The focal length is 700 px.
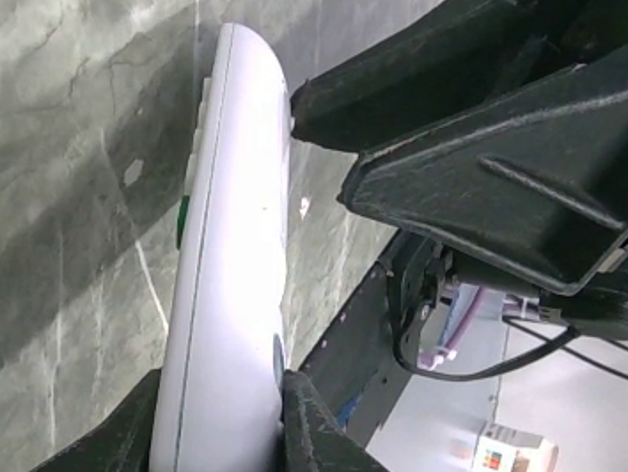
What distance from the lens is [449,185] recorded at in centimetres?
17.8

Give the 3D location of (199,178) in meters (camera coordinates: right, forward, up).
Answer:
(-0.023, 0.137, 0.011)

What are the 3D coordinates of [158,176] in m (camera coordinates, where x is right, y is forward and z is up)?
(-0.043, 0.191, 0.016)

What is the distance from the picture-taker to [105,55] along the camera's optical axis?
0.540ft

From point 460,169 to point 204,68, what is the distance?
0.08m

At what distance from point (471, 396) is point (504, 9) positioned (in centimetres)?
60.4

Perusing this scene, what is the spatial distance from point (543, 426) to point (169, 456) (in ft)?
3.42

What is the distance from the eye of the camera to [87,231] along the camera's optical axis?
6.67 inches

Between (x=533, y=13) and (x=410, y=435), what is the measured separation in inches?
14.72

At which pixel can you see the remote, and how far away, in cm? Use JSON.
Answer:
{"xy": [226, 228], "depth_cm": 12.7}

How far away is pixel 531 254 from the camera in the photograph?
0.670ft

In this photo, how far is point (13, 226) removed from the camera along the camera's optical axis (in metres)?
0.15

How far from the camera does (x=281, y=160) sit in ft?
0.52

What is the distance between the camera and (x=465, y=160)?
174 mm

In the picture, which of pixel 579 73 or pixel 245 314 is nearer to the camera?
pixel 245 314

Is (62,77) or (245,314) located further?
(62,77)

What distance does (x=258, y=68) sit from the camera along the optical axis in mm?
173

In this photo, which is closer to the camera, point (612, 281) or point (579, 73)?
point (579, 73)
